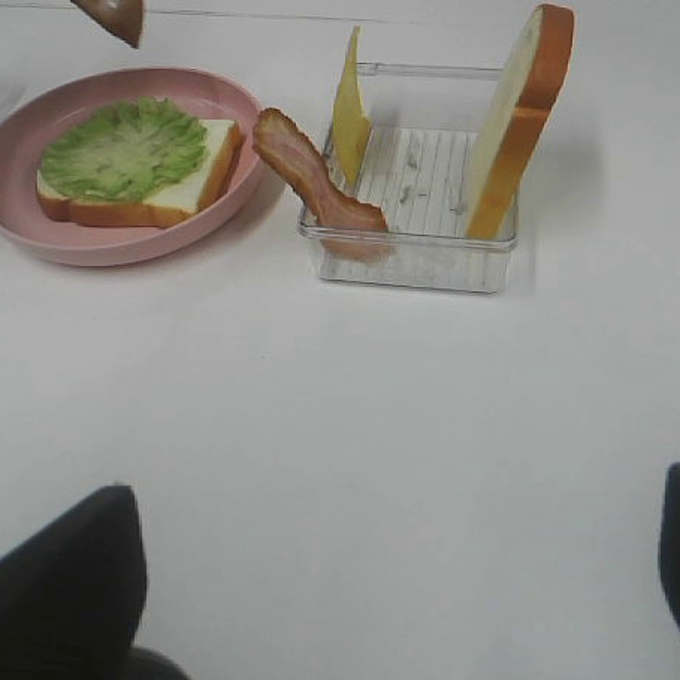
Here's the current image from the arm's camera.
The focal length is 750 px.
approach-axis distance from fingertips to the bacon strip at x=281, y=145: 35 cm
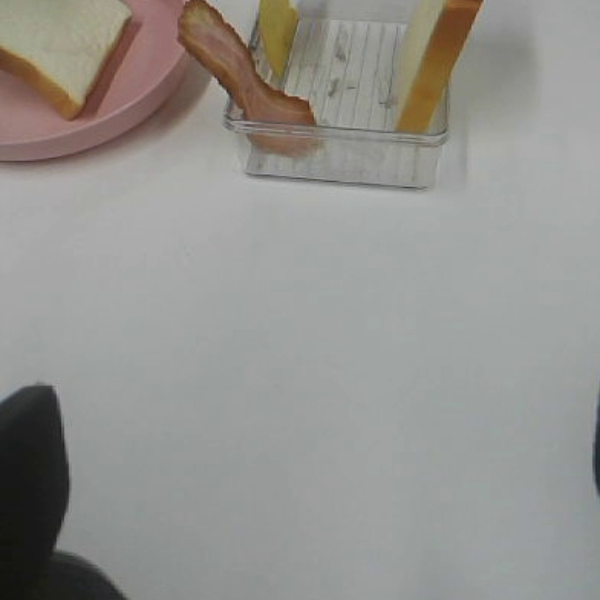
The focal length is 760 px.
approach-axis distance from fingertips to the bacon strip: 35 cm
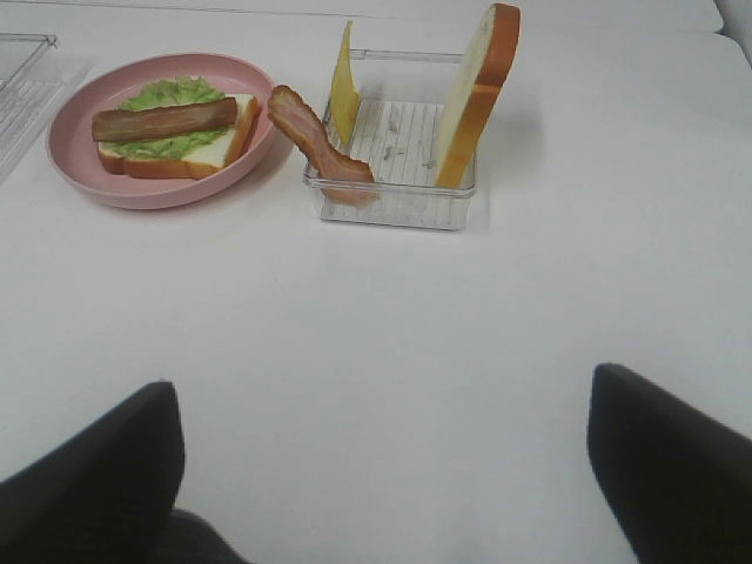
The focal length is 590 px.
approach-axis distance from fingertips to the slice at x=489, y=55: 32 cm
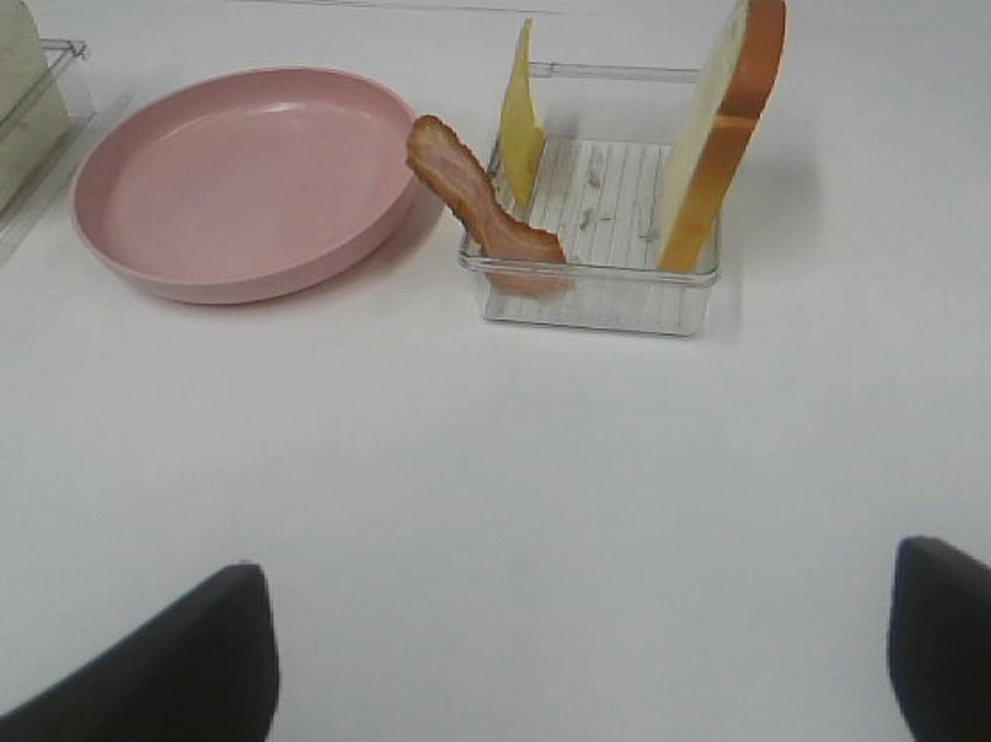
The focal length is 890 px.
approach-axis distance from fingertips to the slice at x=739, y=71: 32 cm
